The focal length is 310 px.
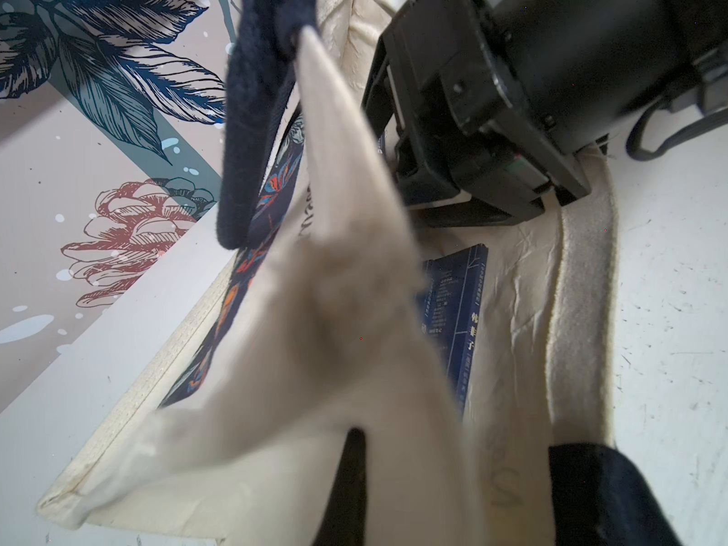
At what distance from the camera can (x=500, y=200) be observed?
0.12 m

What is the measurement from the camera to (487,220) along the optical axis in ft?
0.47

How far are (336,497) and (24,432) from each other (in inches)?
22.65

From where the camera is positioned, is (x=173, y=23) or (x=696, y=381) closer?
(x=696, y=381)

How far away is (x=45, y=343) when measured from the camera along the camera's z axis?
491mm

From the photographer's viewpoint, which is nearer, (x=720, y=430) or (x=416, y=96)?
(x=416, y=96)

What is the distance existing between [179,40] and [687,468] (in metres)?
0.73

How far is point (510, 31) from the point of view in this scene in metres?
0.09

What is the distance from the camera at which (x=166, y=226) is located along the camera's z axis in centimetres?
55.7

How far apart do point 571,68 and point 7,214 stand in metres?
0.65

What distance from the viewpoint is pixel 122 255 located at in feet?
1.72

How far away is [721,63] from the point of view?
0.08m

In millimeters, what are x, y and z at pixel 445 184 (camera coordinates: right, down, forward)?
(28, -29, 105)

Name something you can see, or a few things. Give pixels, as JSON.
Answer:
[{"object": "navy book", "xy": [455, 307]}]

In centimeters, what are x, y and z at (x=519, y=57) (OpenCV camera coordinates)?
(4.8, -6.2, 9.2)

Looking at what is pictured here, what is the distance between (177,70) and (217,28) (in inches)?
3.87

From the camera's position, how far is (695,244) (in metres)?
0.22

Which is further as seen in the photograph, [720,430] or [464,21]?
[720,430]
